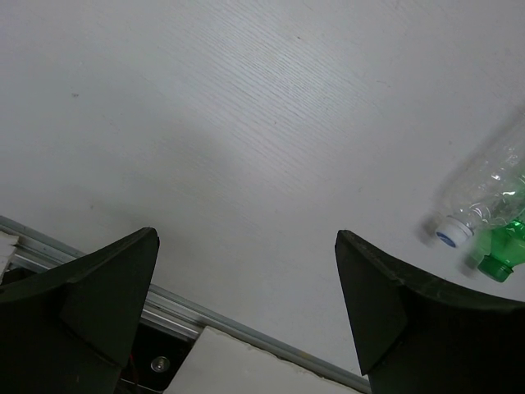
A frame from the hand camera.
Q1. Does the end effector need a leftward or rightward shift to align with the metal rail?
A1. Left.

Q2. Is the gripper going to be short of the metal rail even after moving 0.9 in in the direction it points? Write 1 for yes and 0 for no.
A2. 1

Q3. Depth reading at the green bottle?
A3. 14.7 in.

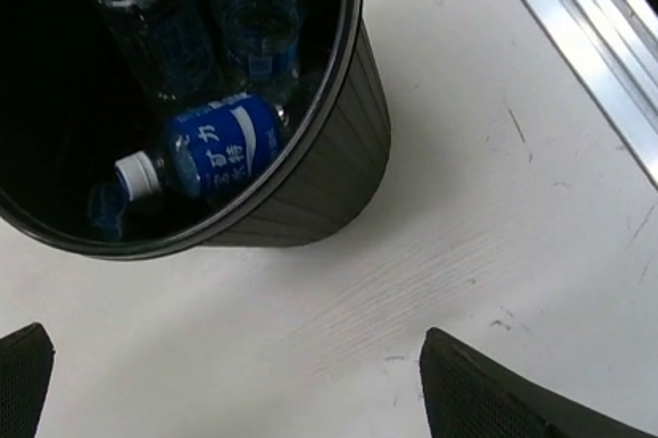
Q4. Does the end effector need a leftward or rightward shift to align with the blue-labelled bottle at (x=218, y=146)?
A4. Left.

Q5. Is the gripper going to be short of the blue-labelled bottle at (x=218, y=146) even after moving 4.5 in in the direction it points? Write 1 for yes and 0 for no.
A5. 1

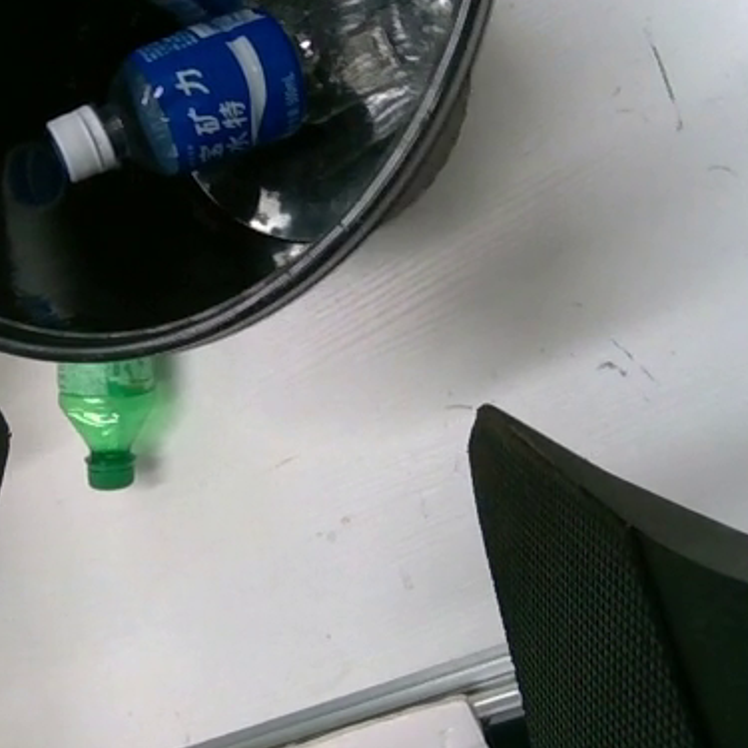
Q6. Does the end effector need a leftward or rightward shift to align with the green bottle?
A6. Left.

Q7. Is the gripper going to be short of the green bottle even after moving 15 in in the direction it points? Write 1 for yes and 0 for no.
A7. 0

